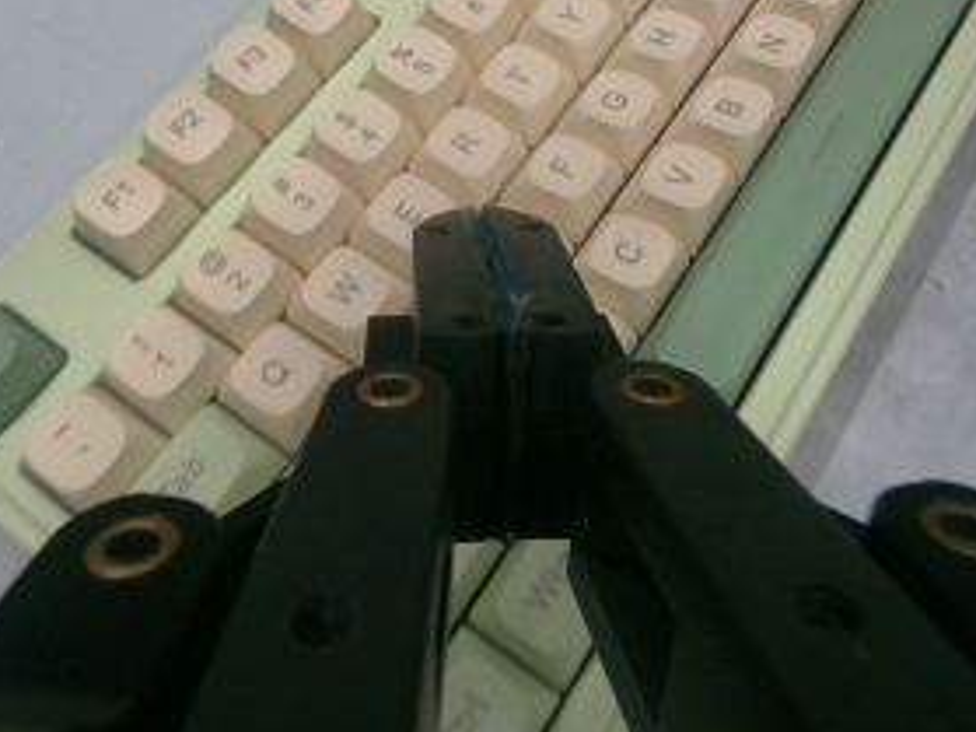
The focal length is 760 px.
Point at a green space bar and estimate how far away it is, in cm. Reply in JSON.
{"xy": [732, 299], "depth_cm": 12.9}
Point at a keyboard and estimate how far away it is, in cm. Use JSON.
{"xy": [687, 75], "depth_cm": 15.1}
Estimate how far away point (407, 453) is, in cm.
6.9
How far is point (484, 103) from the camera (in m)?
0.151
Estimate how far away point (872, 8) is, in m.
0.153
